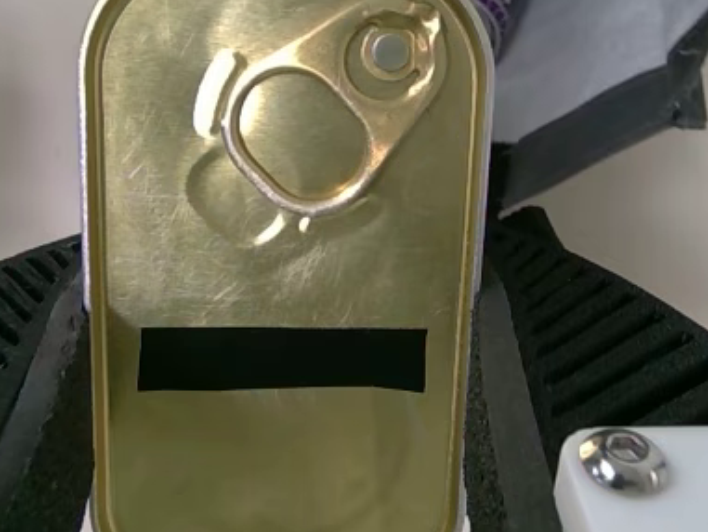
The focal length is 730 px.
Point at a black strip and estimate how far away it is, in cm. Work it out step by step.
Position in the image: (205, 359)
Opposite edges: (140, 358), (424, 360)
Span in the image = √((424 − 140)² + (360 − 358)²) = 284 px
True span ≈ 3.9 cm
Depth = focal length × true span / span in the image = 730 × 3.9 / 284 = 10.0 cm
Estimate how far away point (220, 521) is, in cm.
10.3
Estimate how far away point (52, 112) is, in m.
0.343
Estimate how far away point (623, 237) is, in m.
0.322
